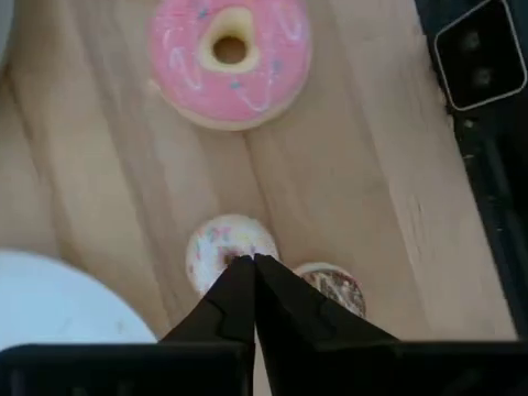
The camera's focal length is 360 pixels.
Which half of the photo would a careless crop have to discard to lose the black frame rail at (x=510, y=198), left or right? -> Right
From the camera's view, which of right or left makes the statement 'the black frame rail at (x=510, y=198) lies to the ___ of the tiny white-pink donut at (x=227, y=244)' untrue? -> Left
